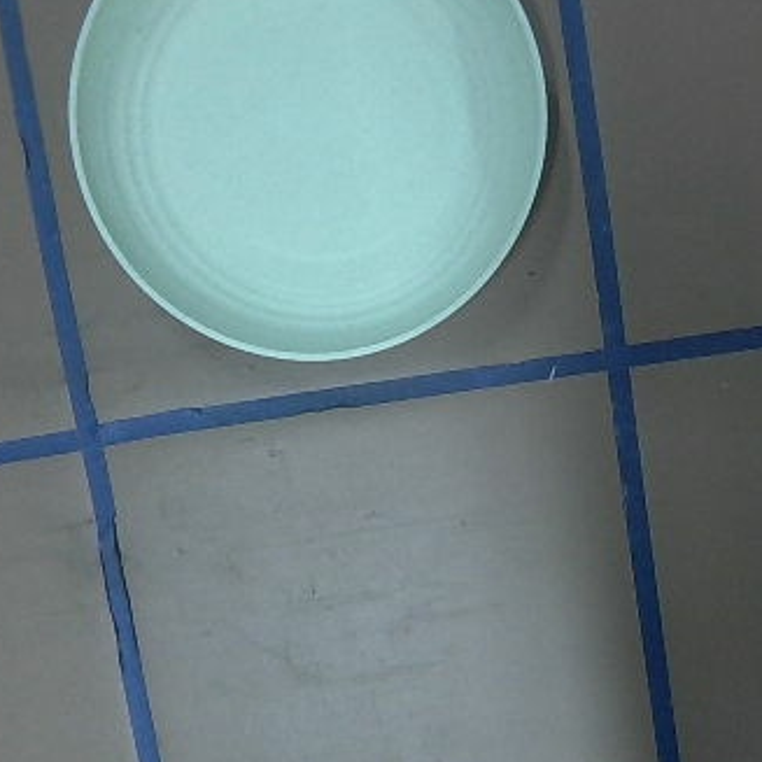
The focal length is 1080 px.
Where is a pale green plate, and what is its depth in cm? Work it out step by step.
Pixel: (308, 106)
Edge pixels: (71, 127), (546, 127)
Span in the image = 546 − 71 = 475 px
Real span ≈ 19.9 cm
Depth = focal length × real span ÷ span in the image = 1080 × 19.9 ÷ 475 = 45.2 cm
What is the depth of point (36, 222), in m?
0.480
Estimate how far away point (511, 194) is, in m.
0.460
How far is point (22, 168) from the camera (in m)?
0.477
